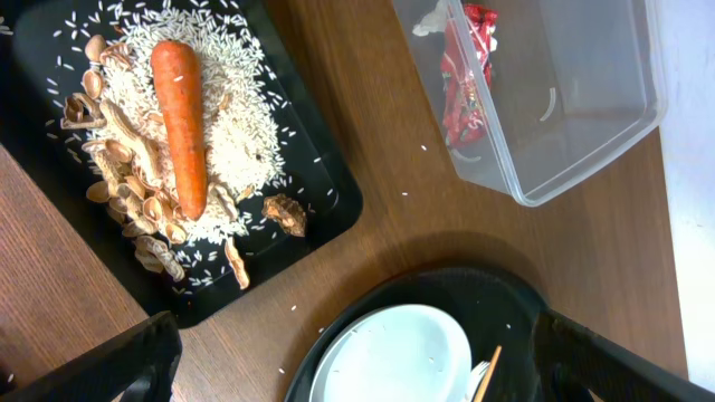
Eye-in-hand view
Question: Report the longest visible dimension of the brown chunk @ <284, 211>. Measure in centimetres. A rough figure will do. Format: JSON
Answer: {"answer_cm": 4}

